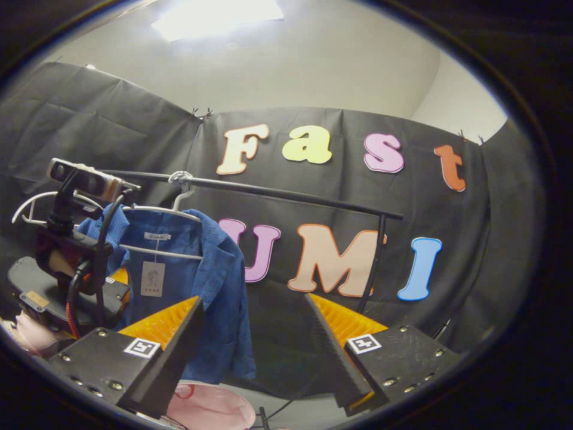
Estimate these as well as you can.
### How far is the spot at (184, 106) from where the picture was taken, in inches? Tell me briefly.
From where the picture was taken, the spot at (184, 106) is about 40.7 inches away.

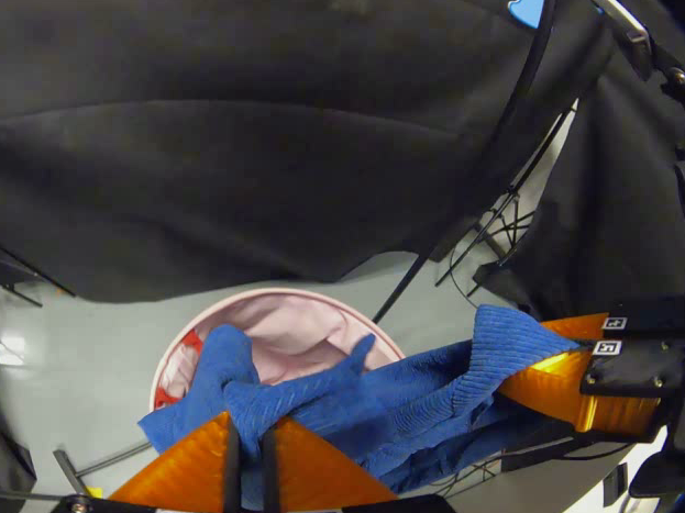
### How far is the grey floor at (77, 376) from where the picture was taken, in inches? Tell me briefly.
From where the picture was taken, the grey floor at (77, 376) is about 24.4 inches away.

